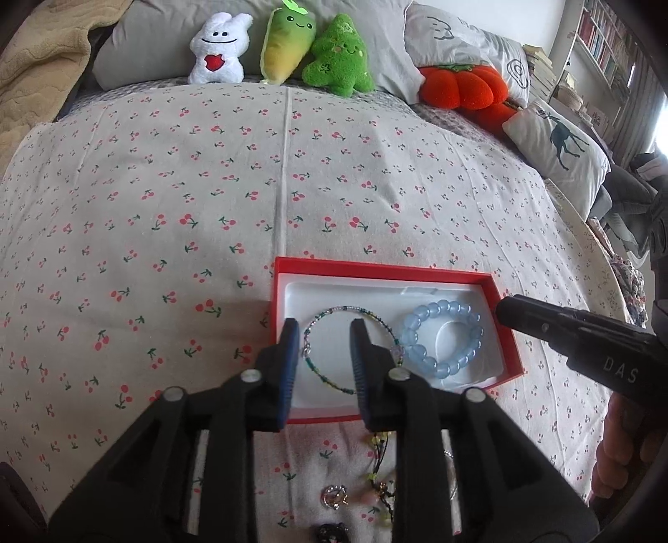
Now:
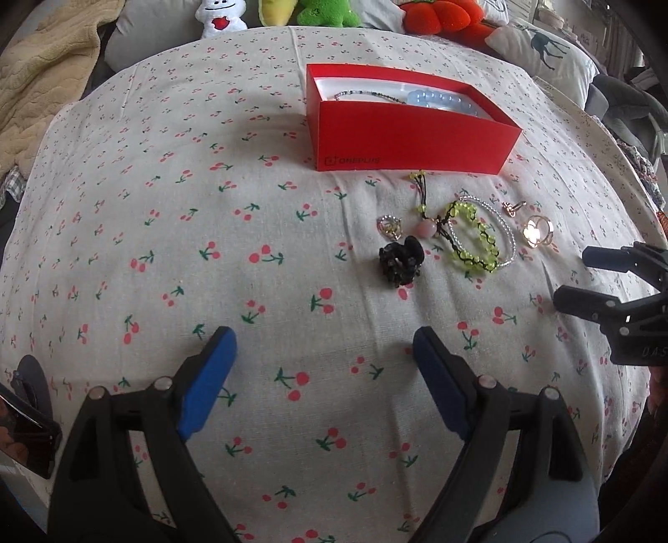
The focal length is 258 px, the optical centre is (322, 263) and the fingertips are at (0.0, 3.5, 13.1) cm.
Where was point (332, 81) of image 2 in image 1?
[310, 284]
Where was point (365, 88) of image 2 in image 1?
[353, 300]
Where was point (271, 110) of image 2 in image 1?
[226, 287]
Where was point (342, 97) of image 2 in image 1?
[318, 326]
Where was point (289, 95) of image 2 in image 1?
[254, 255]
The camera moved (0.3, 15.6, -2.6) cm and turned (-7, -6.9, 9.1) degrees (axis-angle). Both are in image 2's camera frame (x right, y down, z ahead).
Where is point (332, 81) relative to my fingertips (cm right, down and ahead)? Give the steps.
Same point in image 1: (310, 284)
Lens distortion: too large to triangulate
Depth by eye ≈ 18.7 cm
Right of the camera ≈ 0.9 cm
Down from the camera ≈ -16.1 cm
From the fingertips = (right, down, depth) − fingertips = (0.9, -16.1, 18.7) − (0.0, 3.5, 13.1) = (0.9, -19.6, 5.6) cm
Would closing now pinch that exact spot? no
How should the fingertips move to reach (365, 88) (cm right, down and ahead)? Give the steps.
Same point in image 1: (353, 300)
Lens distortion: too large to triangulate
Depth by eye ≈ 18.9 cm
Right of the camera ≈ 3.8 cm
Down from the camera ≈ -15.6 cm
From the fingertips = (right, down, depth) − fingertips = (3.8, -15.6, 18.9) − (0.0, 3.5, 13.1) = (3.8, -19.1, 5.8) cm
Would closing now pinch that exact spot? no
